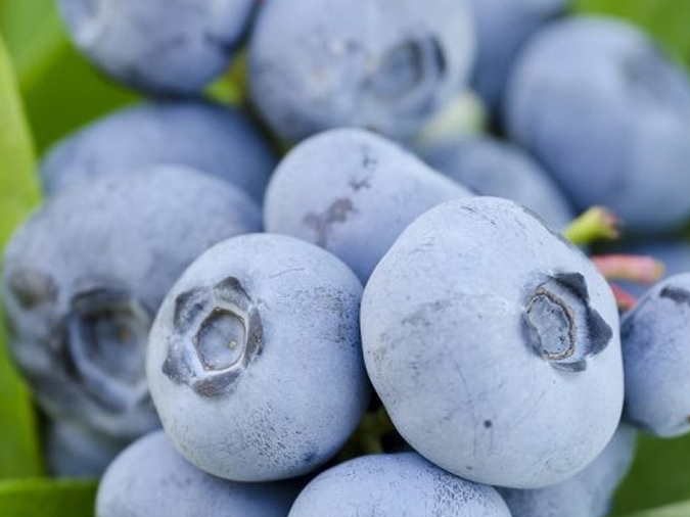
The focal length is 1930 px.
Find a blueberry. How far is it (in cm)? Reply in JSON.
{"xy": [494, 344], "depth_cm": 10.2}
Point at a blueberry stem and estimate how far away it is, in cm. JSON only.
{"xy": [629, 268], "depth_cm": 12.1}
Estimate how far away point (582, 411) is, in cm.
10.5
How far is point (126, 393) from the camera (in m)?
0.122
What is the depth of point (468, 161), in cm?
13.7
